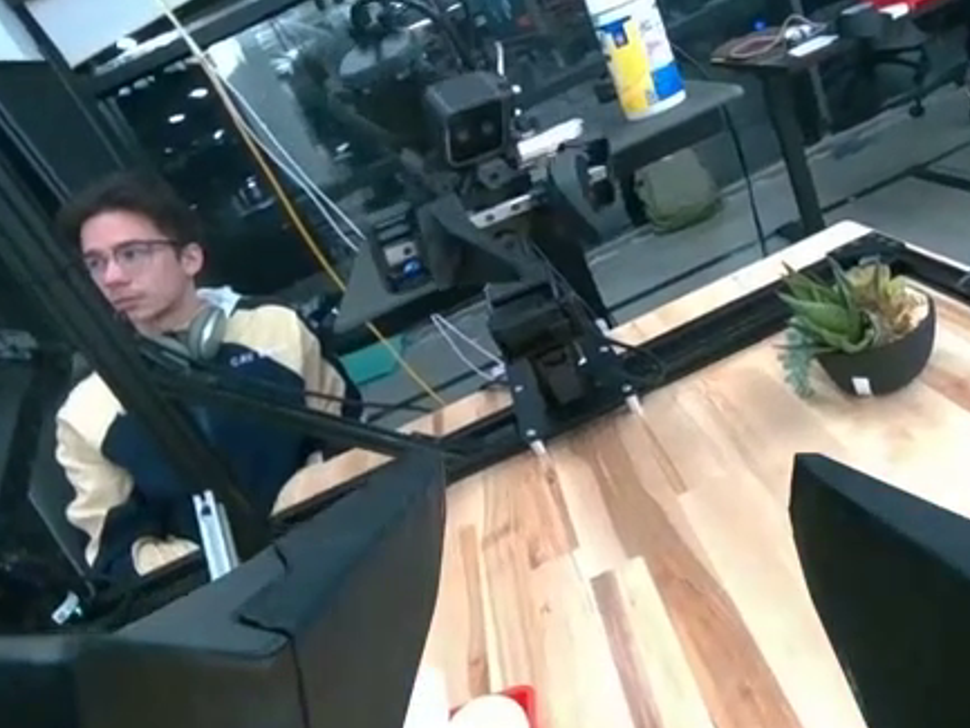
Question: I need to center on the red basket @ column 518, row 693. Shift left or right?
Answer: left

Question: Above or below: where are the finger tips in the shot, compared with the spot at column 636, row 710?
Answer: above

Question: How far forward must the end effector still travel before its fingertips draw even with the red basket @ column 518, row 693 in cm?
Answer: 22.2

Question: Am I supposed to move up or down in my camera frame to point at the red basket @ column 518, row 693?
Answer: down

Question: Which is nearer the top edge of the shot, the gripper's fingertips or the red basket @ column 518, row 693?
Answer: the gripper's fingertips

